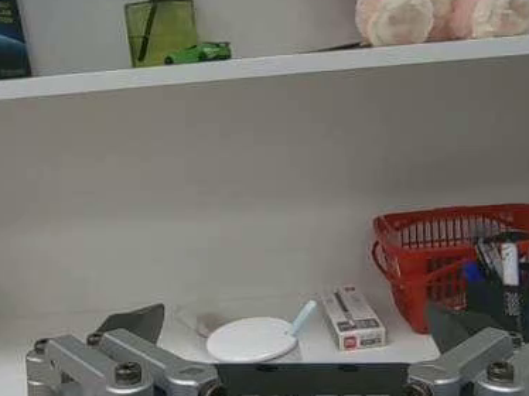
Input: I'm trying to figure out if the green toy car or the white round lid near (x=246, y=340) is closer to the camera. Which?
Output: It looks like the white round lid is nearer.
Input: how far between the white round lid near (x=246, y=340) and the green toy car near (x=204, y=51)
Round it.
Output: They're about 0.30 m apart.
